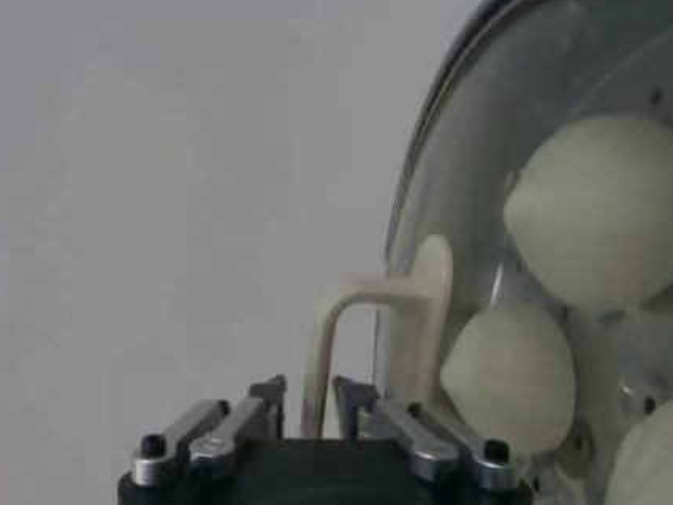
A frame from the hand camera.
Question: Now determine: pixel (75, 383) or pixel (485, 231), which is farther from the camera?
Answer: Pixel (75, 383)

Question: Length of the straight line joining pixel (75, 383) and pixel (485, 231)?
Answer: 405 millimeters

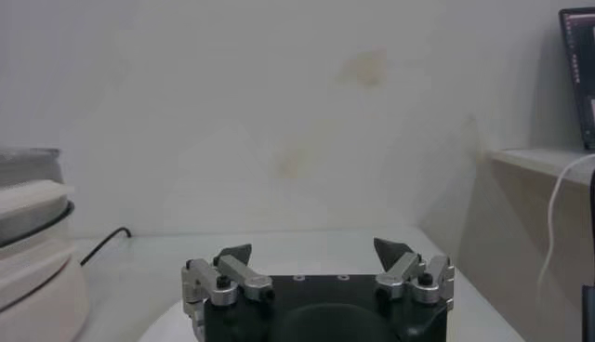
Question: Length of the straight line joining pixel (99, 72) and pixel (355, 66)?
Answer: 488 millimeters

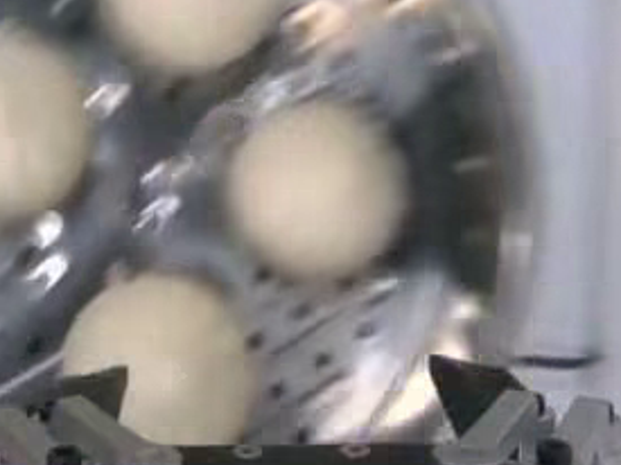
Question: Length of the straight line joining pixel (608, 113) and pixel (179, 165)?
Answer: 389 millimeters

